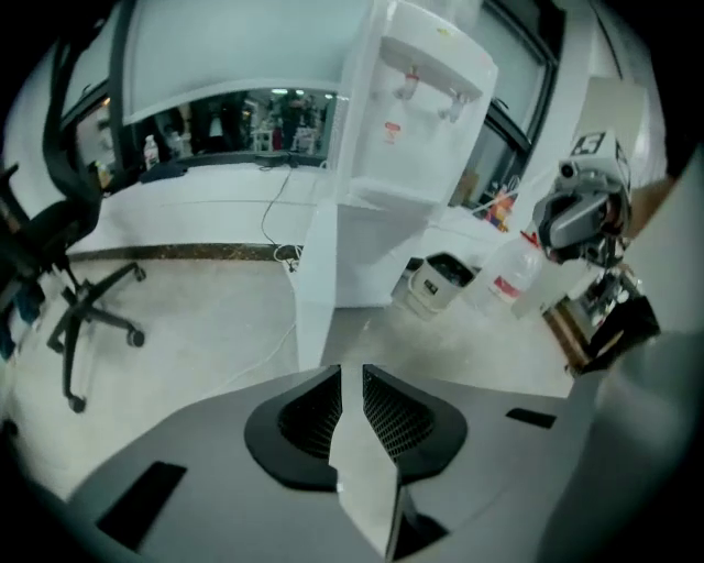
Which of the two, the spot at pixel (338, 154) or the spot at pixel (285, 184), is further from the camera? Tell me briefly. I'd go with the spot at pixel (285, 184).
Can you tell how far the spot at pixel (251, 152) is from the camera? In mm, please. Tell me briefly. It's about 599 mm away.
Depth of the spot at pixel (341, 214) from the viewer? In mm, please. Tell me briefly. Somewhere near 360 mm.
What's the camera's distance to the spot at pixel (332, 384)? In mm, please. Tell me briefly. The camera is 94 mm from the spot at pixel (332, 384).
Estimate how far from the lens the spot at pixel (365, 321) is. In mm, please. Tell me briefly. Approximately 627 mm.
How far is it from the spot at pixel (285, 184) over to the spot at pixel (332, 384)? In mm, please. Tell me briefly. Around 650 mm.
